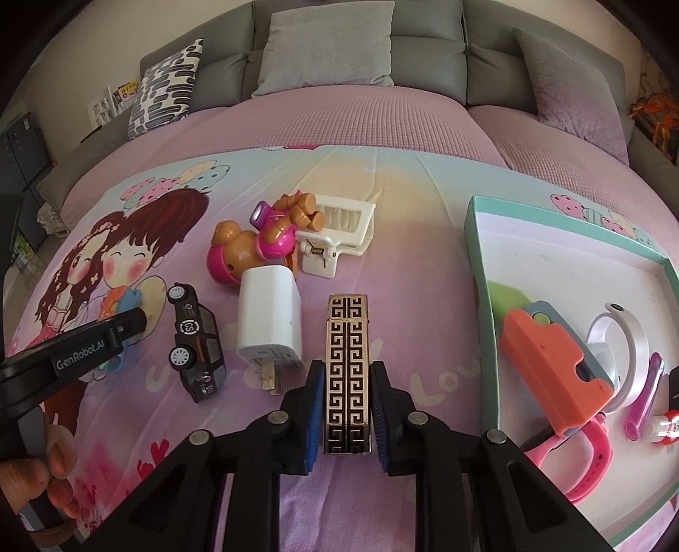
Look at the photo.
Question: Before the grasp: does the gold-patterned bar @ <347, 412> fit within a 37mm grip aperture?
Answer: yes

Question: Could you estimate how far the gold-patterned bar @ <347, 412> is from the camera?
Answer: 102mm

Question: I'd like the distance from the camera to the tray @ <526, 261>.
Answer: 154mm

